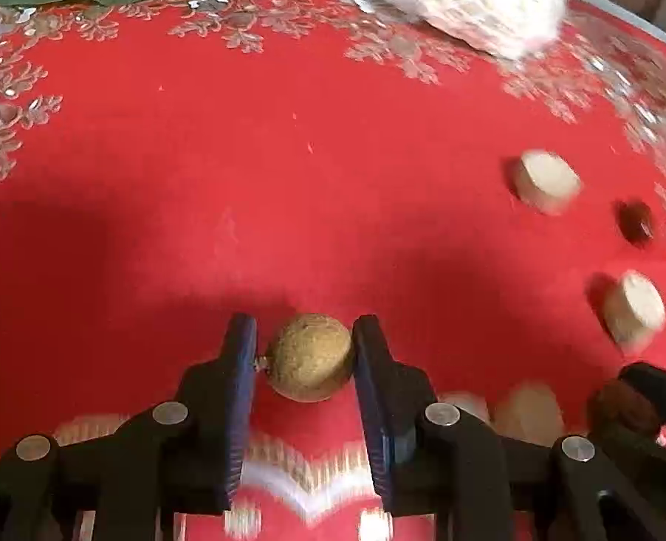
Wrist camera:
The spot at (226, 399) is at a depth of 8.6cm.
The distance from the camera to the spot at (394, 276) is 18.6cm.
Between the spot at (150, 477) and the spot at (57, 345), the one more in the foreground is the spot at (150, 477).
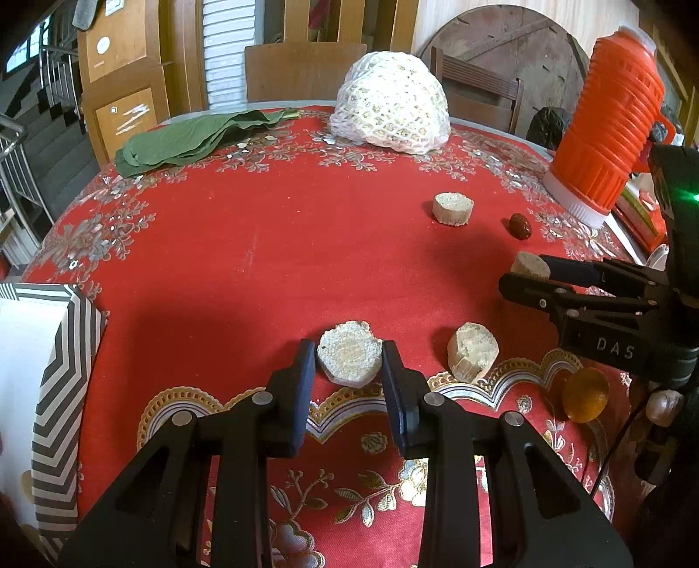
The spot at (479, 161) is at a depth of 31.2cm.
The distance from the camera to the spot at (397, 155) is 28.1cm.
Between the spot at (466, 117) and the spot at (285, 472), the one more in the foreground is the spot at (285, 472).
